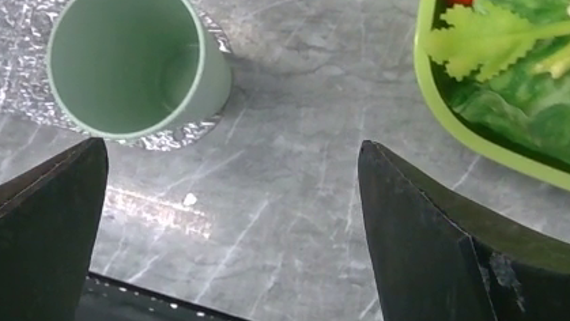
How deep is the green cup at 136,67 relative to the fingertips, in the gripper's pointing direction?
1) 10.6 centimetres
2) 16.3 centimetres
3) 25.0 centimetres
2

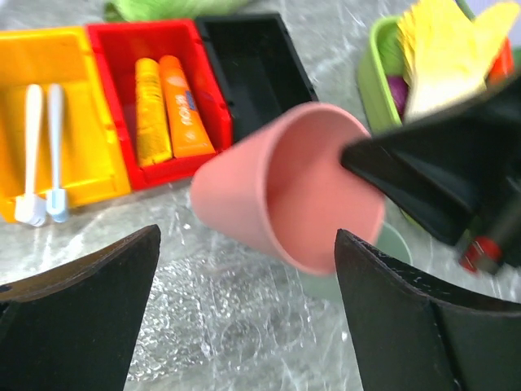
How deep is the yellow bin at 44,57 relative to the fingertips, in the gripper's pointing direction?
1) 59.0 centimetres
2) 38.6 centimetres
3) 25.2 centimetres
3

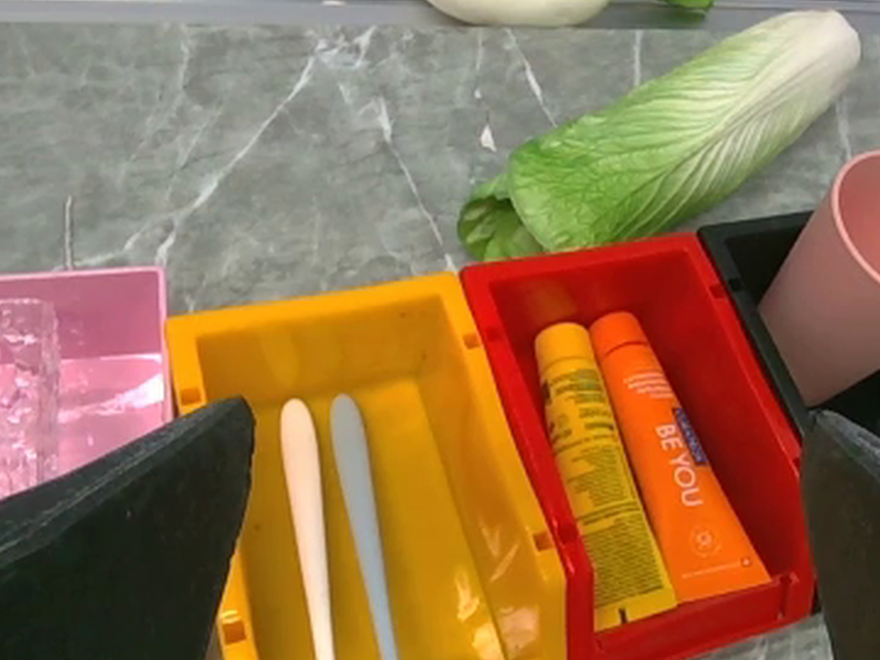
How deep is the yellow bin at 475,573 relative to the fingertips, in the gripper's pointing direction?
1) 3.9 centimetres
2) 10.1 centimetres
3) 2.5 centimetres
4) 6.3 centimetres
2

